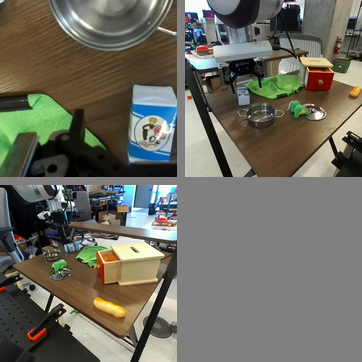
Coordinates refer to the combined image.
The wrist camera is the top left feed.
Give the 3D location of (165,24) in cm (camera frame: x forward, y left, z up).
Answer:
(19.7, -7.4, 6.2)

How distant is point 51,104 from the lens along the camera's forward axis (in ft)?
0.819

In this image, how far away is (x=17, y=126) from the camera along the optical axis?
0.263 meters

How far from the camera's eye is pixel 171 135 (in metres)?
0.191

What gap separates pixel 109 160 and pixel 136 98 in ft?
0.376

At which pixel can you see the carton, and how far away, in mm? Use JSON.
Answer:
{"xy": [152, 123], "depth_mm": 191}

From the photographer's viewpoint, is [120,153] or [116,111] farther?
[120,153]

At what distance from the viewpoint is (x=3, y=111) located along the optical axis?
256 millimetres

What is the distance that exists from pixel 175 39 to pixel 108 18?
0.228ft

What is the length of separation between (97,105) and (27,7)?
12.7 cm

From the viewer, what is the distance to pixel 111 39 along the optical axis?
0.650ft

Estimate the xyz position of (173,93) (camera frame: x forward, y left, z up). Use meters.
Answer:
(0.199, -0.084, -0.005)

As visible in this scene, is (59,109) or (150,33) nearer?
(150,33)

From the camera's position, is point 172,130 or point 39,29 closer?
point 172,130

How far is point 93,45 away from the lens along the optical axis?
186 millimetres

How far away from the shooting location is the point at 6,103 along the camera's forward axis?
0.821 feet

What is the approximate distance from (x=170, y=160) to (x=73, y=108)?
14.2 cm

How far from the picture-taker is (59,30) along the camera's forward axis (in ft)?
0.716
